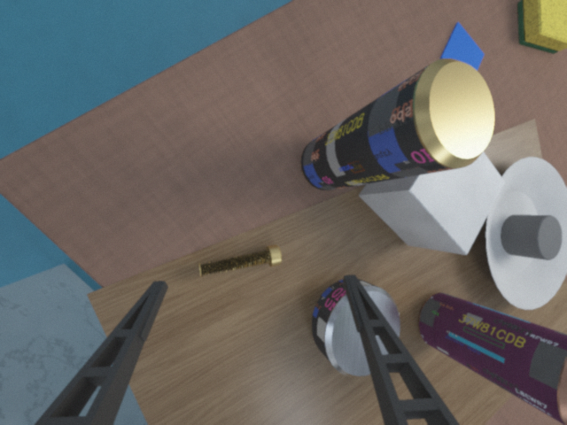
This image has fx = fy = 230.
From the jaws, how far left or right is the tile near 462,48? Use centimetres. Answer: 26.1 cm to the right.
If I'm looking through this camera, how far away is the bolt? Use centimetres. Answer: 19.3 cm.
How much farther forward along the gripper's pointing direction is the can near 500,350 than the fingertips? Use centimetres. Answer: 1.0 cm.
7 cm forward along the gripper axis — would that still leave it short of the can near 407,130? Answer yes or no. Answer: No.
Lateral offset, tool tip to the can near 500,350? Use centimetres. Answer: 20.3 cm to the right.
